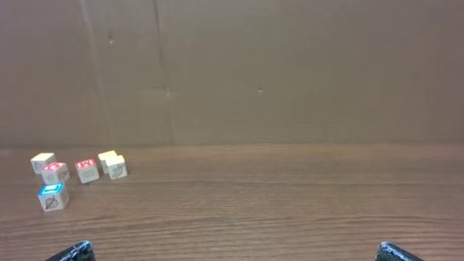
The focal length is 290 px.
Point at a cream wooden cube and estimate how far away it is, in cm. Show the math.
Position in the image: (44, 158)
Edges: (33, 168), (52, 153)
Apparent span = sqrt((52 - 33)^2 + (168 - 153)^2) = 24 px
Physical span ≈ 4.4 cm
Depth = focal length * physical span / apparent span = 290 * 4.4 / 24 = 53.2 cm
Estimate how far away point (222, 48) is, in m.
0.561
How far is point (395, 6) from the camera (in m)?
0.510
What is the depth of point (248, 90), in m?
0.594
